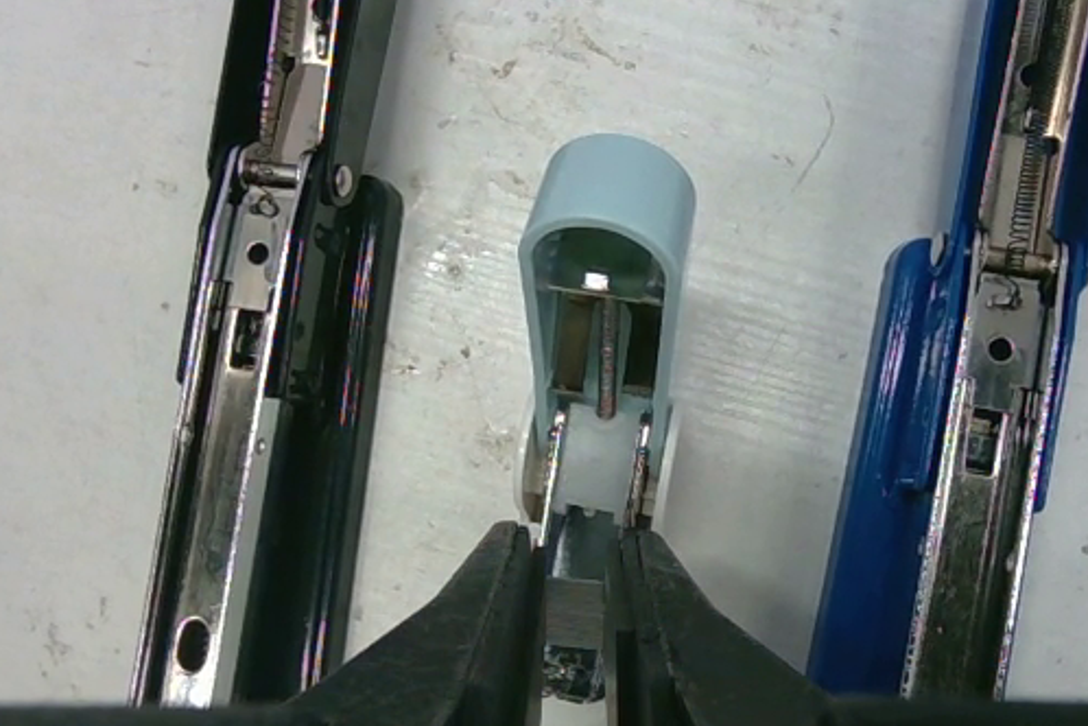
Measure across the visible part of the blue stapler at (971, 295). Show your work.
Physical size ≈ 3.4 cm
Endpoints: (886, 278), (1073, 316)
Size in pixels = √((1073 − 886)² + (316 − 278)²) = 191 px
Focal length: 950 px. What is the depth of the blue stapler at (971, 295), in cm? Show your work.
Distance = focal length × physical size / size in pixels = 950 × 3.4 / 191 = 16.9 cm
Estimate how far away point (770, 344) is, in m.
0.186
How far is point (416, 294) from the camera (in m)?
0.194
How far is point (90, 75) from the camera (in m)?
0.204
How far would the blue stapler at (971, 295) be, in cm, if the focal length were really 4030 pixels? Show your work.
Distance = focal length × physical size / size in pixels = 4030 × 3.4 / 191 = 71.7 cm
